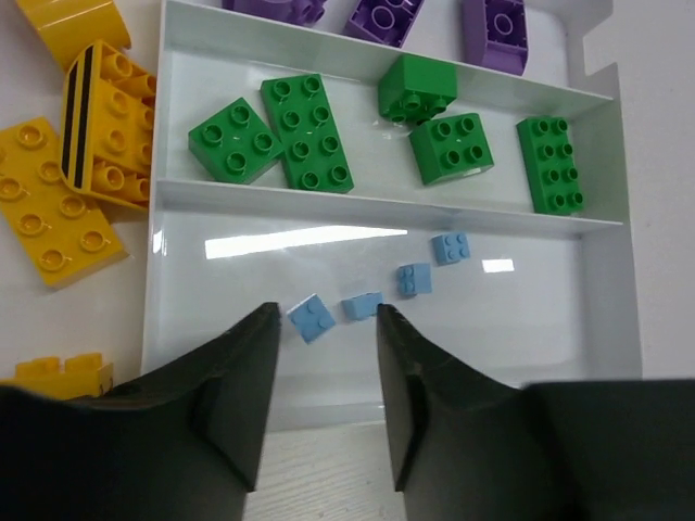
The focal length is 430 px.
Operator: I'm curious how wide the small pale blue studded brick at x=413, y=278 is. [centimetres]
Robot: 1.8cm
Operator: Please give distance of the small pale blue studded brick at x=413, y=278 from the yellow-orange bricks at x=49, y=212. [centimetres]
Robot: 16.6cm
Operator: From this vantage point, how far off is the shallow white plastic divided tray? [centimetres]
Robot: 25.2cm
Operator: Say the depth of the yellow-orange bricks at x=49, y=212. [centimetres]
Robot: 16.9cm
